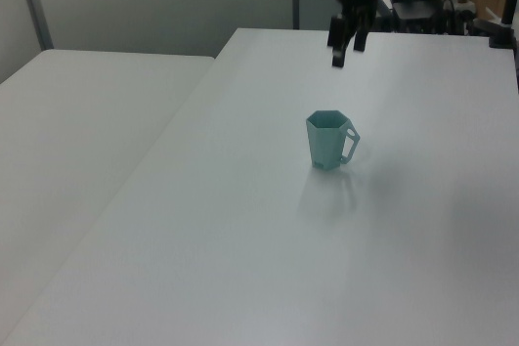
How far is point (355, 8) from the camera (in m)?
1.07
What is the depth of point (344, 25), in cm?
105.3
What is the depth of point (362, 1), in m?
1.05
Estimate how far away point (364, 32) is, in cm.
115.5
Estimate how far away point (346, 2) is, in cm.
106.0
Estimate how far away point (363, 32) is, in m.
1.16
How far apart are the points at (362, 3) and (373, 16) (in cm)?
10.6
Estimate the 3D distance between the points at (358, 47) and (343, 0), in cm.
13.8
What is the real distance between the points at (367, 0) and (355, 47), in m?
0.14
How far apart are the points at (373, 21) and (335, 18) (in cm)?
14.2
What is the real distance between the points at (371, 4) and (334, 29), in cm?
7.9
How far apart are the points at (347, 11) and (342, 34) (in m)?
0.05
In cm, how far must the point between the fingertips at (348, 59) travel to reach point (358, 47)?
4.5
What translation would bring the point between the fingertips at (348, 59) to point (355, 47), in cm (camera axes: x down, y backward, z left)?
-2.9, -2.8, -2.0
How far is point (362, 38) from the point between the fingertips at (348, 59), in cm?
5.2
